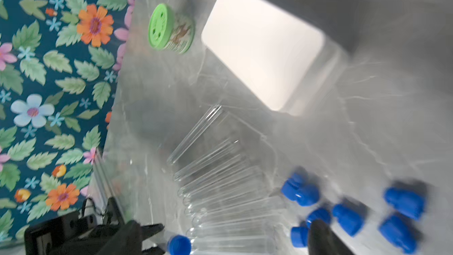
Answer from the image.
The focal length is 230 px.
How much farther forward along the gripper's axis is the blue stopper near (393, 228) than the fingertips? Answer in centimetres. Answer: about 3.9cm
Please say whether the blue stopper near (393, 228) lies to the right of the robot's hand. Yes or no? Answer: yes
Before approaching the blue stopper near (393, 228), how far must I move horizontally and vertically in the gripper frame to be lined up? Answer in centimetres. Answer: 11.5cm right, then 4.9cm down
